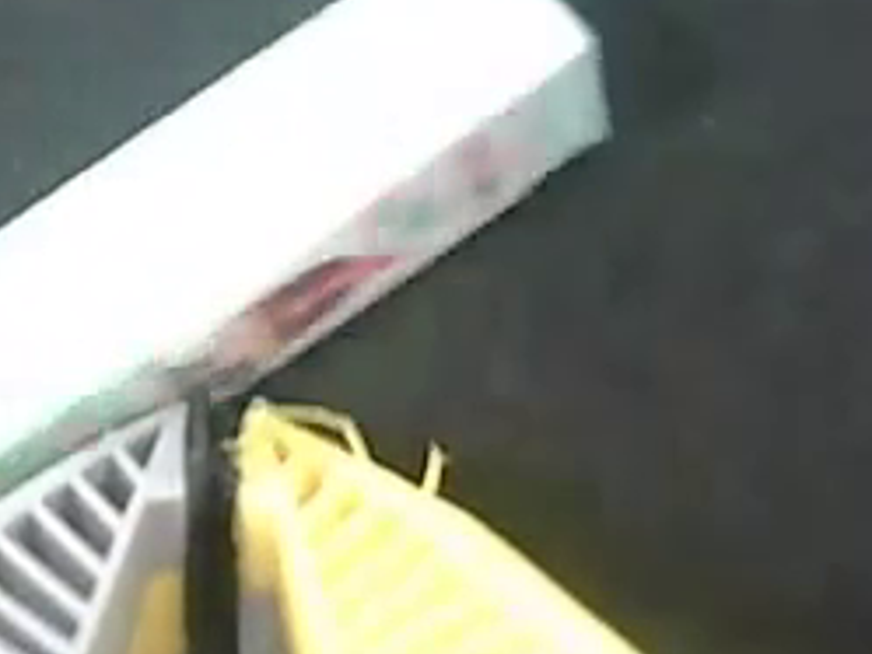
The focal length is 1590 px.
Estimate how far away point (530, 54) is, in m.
0.129
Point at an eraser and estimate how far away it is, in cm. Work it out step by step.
Pixel: (358, 148)
Edge pixels: (144, 134), (292, 354)
Size in the image = sqrt((292 - 144)**2 + (354 - 134)**2) = 265 px
True size ~ 2.3 cm
Depth = focal length * true size / size in the image = 1590 * 2.3 / 265 = 13.8 cm
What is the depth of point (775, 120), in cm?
13.7
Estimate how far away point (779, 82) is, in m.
0.138
